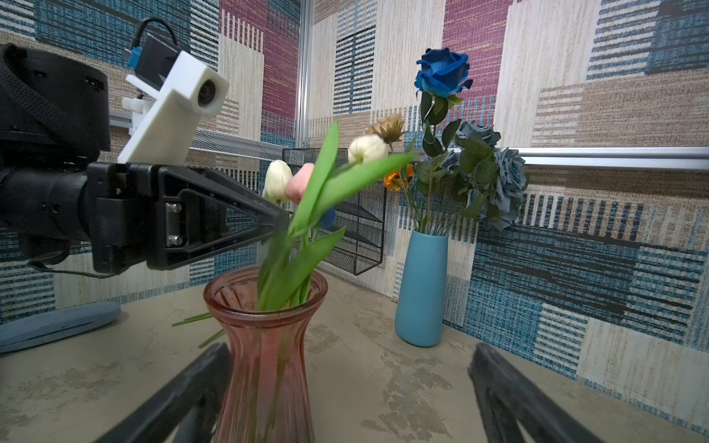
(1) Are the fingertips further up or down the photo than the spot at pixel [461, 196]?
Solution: down
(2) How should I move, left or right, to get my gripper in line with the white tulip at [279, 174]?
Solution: left
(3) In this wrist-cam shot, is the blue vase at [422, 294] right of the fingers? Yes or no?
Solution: yes
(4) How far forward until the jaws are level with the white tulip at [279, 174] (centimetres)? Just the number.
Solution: 17.7
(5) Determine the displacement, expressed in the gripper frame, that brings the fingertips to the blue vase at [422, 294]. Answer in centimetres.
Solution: right: 14.6; down: 26.0; forward: 31.3
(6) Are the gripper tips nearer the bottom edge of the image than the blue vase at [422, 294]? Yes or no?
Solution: yes
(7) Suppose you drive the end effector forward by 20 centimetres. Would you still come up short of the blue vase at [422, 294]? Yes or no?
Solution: yes
